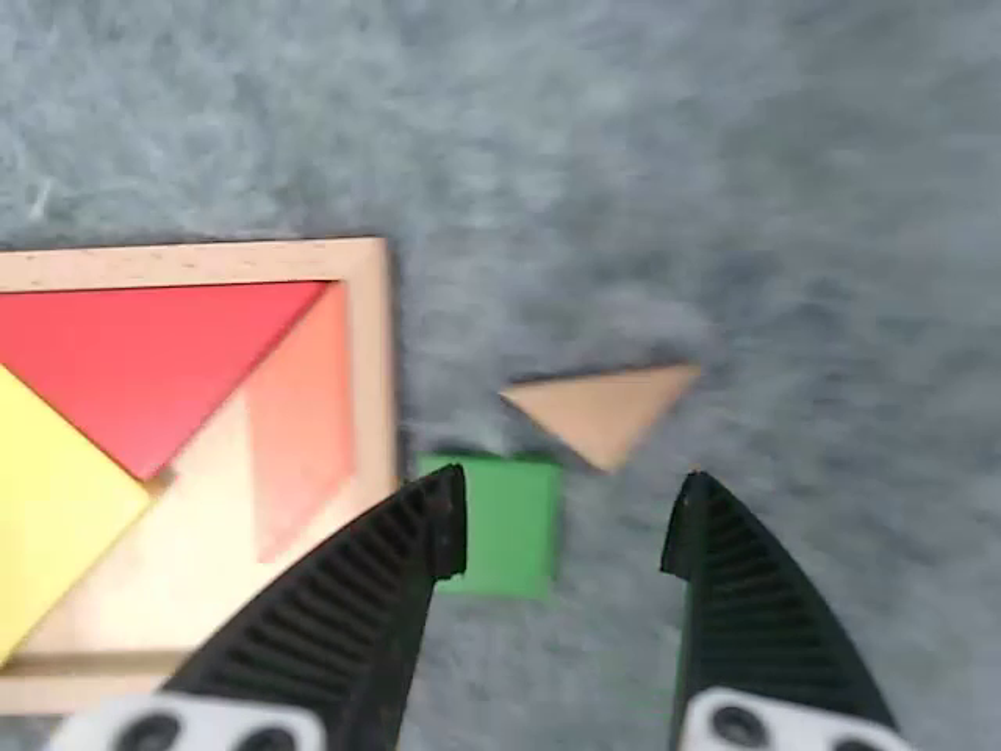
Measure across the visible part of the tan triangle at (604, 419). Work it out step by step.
Actual size ≈ 2.5 cm
Endpoints: (599, 375), (612, 471)
Size in pixels = √((612 - 599)² + (471 - 375)²) = 97 px
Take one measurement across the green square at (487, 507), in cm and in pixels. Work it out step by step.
Actual size ≈ 3.6 cm
Endpoints: (484, 593), (490, 456)
Size in pixels = √((490 - 484)² + (593 - 456)²) = 137 px
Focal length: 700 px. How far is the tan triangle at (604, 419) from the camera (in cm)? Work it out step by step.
Depth = focal length × actual size / size in pixels = 700 × 2.5 / 97 = 18.0 cm
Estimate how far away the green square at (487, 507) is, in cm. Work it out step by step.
Depth = focal length × actual size / size in pixels = 700 × 3.6 / 137 = 18.4 cm
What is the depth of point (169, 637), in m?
0.19
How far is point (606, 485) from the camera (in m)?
0.18
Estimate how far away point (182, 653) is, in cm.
19.0
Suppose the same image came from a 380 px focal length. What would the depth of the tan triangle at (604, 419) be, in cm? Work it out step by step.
Depth = focal length × actual size / size in pixels = 380 × 2.5 / 97 = 9.8 cm
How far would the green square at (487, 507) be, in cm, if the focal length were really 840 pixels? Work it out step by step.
Depth = focal length × actual size / size in pixels = 840 × 3.6 / 137 = 22.1 cm
